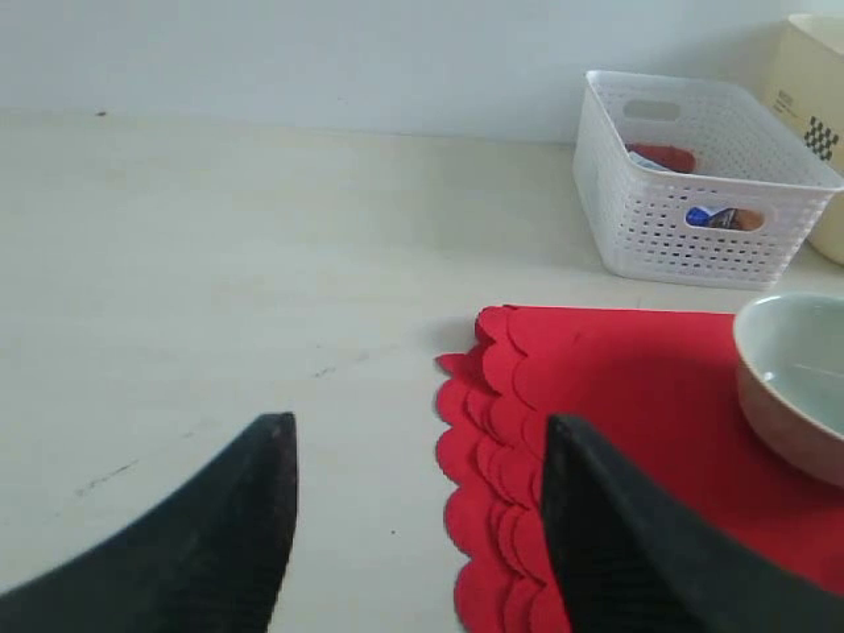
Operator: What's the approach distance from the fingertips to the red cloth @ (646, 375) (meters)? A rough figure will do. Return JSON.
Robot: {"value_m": 0.25}
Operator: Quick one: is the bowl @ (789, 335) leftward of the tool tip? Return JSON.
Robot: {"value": false}
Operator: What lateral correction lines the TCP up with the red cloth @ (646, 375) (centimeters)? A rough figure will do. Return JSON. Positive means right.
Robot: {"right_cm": 13}
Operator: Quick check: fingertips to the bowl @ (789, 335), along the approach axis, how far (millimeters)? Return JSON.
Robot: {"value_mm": 247}
